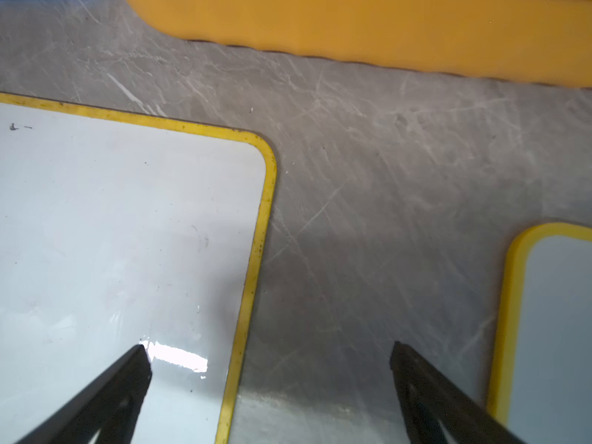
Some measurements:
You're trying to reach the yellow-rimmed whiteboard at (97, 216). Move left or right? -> Left for the yellow-rimmed whiteboard at (97, 216).
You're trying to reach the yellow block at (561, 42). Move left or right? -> Right for the yellow block at (561, 42).
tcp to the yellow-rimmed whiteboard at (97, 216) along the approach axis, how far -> Around 7.1 centimeters forward.
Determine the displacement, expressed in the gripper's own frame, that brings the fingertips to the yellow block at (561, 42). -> The TCP reaches the yellow block at (561, 42) after a tool-frame translation of 12.2 centimeters right, 10.3 centimeters up and 6.4 centimeters forward.
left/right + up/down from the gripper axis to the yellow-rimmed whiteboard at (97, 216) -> The gripper should go 10.6 centimeters left and 2.1 centimeters up.
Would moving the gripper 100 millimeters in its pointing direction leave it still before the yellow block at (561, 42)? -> no
